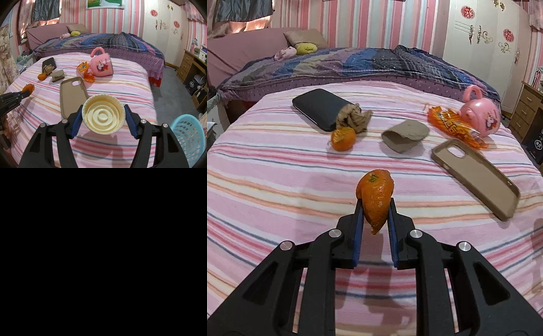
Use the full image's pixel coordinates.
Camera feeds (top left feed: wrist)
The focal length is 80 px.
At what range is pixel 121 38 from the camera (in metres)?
1.00

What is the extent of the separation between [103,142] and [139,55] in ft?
2.62

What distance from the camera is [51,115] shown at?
0.510 ft

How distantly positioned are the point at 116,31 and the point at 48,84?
2692 millimetres

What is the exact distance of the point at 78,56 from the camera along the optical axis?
395mm

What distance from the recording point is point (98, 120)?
98 mm

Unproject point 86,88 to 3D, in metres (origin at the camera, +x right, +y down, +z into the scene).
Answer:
(-0.051, 0.011, 0.231)

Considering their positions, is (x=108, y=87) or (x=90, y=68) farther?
(x=90, y=68)

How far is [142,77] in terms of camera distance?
0.28m

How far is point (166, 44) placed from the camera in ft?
4.80

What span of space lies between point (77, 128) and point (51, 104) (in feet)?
0.50

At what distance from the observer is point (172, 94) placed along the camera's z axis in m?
0.89

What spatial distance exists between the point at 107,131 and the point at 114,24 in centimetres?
283.6

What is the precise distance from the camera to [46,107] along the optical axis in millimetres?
169

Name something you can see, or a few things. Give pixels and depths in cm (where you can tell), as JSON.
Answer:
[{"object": "paper cup", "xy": [103, 114], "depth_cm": 10.5}, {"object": "striped bed", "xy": [129, 83], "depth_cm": 24.3}, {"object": "blue basket", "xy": [187, 130]}]

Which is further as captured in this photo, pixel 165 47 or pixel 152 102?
pixel 165 47

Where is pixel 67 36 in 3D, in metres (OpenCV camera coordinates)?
(-0.830, -1.116, 1.451)

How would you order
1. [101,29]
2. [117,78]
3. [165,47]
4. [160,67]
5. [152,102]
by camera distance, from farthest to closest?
1. [101,29]
2. [165,47]
3. [160,67]
4. [117,78]
5. [152,102]
